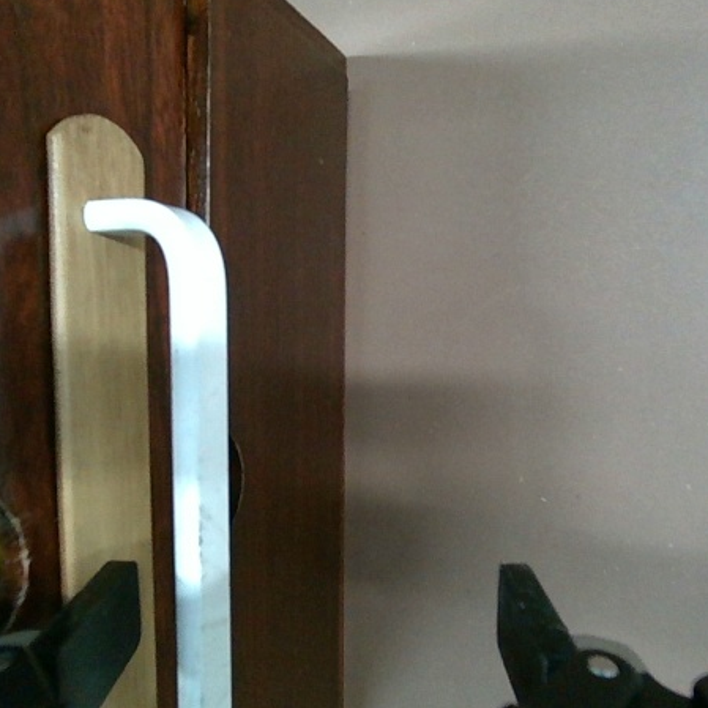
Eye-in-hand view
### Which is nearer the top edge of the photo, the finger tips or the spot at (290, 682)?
The finger tips

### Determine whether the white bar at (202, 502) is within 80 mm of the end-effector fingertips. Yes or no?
Yes

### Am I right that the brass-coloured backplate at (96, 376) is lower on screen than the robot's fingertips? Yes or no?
No

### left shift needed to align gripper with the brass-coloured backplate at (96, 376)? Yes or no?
Yes

